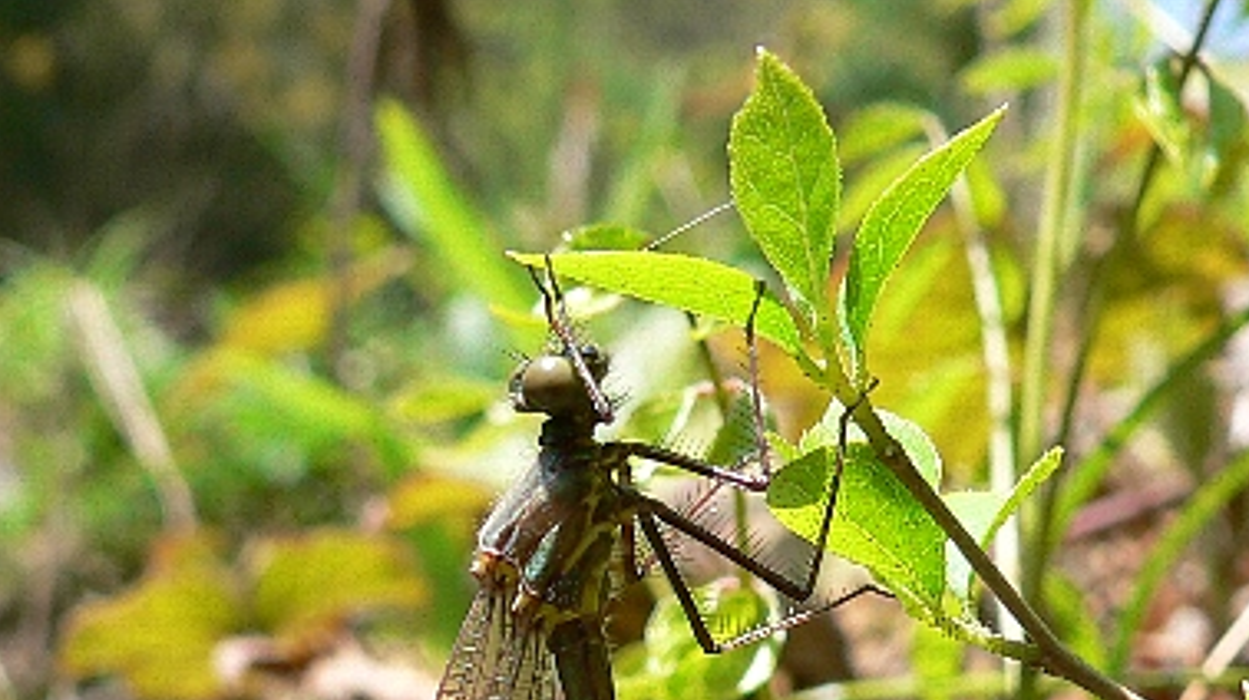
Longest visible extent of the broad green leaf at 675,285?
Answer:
about 14 millimetres
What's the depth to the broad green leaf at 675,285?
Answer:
about 145 millimetres
